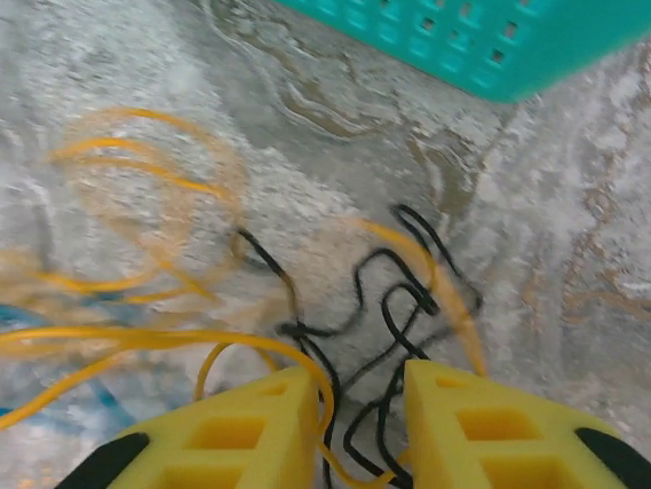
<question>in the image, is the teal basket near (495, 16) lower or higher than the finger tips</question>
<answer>Higher.</answer>
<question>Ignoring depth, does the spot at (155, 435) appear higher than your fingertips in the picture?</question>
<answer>No.</answer>
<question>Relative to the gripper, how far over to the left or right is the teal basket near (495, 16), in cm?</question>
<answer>Right by 3 centimetres.</answer>
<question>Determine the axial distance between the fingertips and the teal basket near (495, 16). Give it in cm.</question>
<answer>4 centimetres.</answer>
